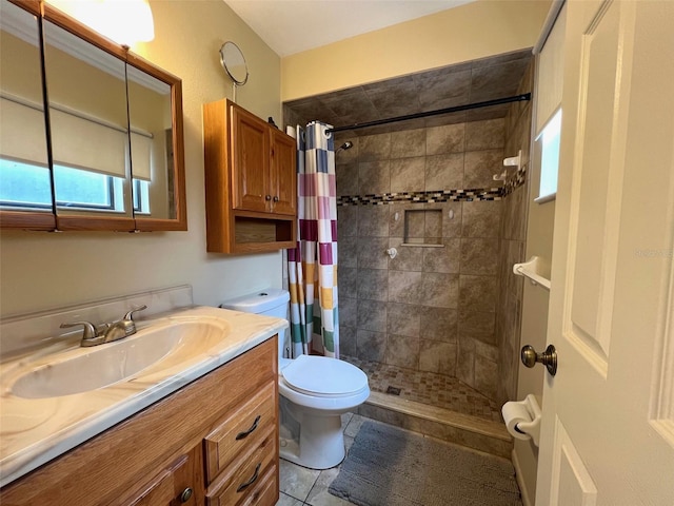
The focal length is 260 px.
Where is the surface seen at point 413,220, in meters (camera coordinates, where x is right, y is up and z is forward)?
(0.68, 0.28, 2.31)

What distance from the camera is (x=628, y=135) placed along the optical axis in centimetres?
35

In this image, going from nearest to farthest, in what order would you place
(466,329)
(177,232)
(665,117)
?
1. (665,117)
2. (177,232)
3. (466,329)

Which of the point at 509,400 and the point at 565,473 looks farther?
the point at 509,400

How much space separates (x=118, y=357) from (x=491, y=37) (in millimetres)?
2119

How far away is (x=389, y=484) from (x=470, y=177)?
2.05 metres

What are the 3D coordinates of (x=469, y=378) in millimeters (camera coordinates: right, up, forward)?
(1045, -995, 2057)

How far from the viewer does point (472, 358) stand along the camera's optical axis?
2.04m

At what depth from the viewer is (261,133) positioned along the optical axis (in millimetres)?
1417

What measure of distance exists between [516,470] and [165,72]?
96.8 inches

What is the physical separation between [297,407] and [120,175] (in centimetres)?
129

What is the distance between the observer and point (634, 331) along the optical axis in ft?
1.06

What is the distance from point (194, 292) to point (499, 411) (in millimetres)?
2009

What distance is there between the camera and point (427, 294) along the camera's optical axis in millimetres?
2244

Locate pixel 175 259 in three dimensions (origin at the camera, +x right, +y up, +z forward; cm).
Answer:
(-73, -3, 118)

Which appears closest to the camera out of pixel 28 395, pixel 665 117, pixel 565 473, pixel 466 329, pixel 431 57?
pixel 665 117

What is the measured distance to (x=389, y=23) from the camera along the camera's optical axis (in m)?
1.48

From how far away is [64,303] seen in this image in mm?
843

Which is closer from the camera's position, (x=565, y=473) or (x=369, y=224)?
(x=565, y=473)

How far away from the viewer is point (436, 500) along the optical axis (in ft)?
3.96

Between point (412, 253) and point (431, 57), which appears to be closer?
point (431, 57)

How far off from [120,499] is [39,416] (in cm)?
24

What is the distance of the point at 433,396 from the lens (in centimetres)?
188
